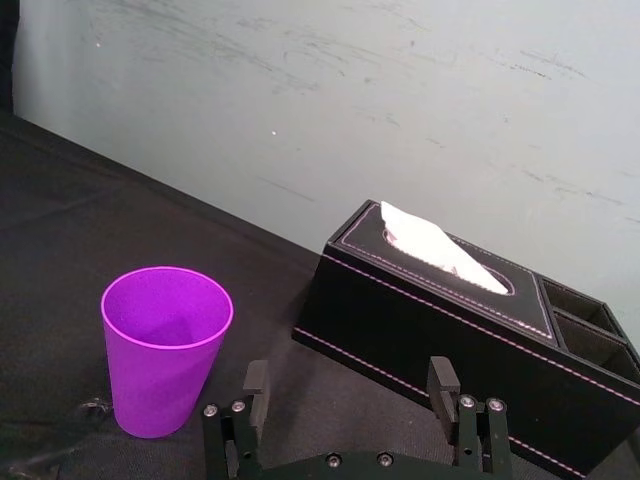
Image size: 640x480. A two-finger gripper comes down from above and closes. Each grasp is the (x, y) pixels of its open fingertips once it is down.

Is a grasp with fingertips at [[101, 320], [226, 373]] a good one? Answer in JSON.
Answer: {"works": true}

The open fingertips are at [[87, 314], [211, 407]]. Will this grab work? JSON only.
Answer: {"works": true}

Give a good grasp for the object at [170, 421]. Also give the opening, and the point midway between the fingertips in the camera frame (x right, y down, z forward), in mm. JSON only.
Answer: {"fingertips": [[77, 337], [242, 348]], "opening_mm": 85, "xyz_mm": [-87, 53, 215]}

